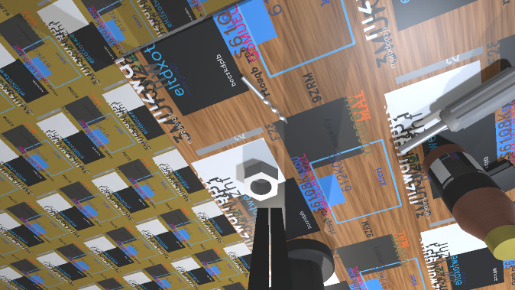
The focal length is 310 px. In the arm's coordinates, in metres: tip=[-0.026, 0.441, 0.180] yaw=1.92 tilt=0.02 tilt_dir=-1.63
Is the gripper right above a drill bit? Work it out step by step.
Drill bit: at (262, 97)
Going straight down, the gripper lands at: (272, 61)
Error right in the image ≈ -0.010 m
Error up in the image ≈ -0.036 m
Image right, in the arm's axes = (cos(yaw), sin(yaw)) = (cos(1.92), sin(1.92)) = (-0.342, 0.940)
Image up, in the arm's axes = (-sin(yaw), cos(yaw)) = (-0.940, -0.342)
Move = error right × image right + error up × image up = -0.010 × (-0.342, 0.940) + (-0.036) × (-0.940, -0.342) = (0.037, 0.003) m
New position = tip + move = (-0.026, 0.441) + (0.037, 0.003) = (0.011, 0.444) m
Distance to move = √(0.037² + 0.003²) = 0.037 m
Lined up (within 0.02 m)? 0.037 ≥ 0.02, so no
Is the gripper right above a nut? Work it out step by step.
Nut: at (260, 187)
Going straight down, the gripper lands at: (272, 61)
Error right in the image ≈ -0.014 m
Error up in the image ≈ -0.155 m
Image right, in the arm's axes = (cos(yaw), sin(yaw)) = (cos(1.92), sin(1.92)) = (-0.342, 0.940)
Image up, in the arm's axes = (-sin(yaw), cos(yaw)) = (-0.940, -0.342)
Move = error right × image right + error up × image up = -0.014 × (-0.342, 0.940) + (-0.155) × (-0.940, -0.342) = (0.150, 0.040) m
New position = tip + move = (-0.026, 0.441) + (0.150, 0.040) = (0.124, 0.481) m
Distance to move = √(0.150² + 0.040²) = 0.155 m
Lined up (within 0.02 m)? 0.155 ≥ 0.02, so no
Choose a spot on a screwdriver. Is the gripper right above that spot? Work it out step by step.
Screwdriver: at (477, 104)
Going straight down, the gripper lands at: (272, 61)
Error right in the image ≈ 0.197 m
Error up in the image ≈ -0.035 m
Image right, in the arm's axes = (cos(yaw), sin(yaw)) = (cos(1.92), sin(1.92)) = (-0.342, 0.940)
Image up, in the arm's axes = (-sin(yaw), cos(yaw)) = (-0.940, -0.342)
Move = error right × image right + error up × image up = 0.197 × (-0.342, 0.940) + (-0.035) × (-0.940, -0.342) = (-0.034, 0.197) m
New position = tip + move = (-0.026, 0.441) + (-0.034, 0.197) = (-0.060, 0.638) m
Distance to move = √((-0.034)² + 0.197²) = 0.200 m
Lined up (within 0.02 m)? 0.200 ≥ 0.02, so no
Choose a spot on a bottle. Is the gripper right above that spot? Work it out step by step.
Bottle: at (476, 201)
Going straight down, the gripper lands at: (272, 61)
Error right in the image ≈ 0.186 m
Error up in the image ≈ -0.103 m
Image right, in the arm's axes = (cos(yaw), sin(yaw)) = (cos(1.92), sin(1.92)) = (-0.342, 0.940)
Image up, in the arm's axes = (-sin(yaw), cos(yaw)) = (-0.940, -0.342)
Move = error right × image right + error up × image up = 0.186 × (-0.342, 0.940) + (-0.103) × (-0.940, -0.342) = (0.033, 0.210) m
New position = tip + move = (-0.026, 0.441) + (0.033, 0.210) = (0.007, 0.651) m
Distance to move = √(0.033² + 0.210²) = 0.213 m
Lined up (within 0.02 m)? 0.213 ≥ 0.02, so no
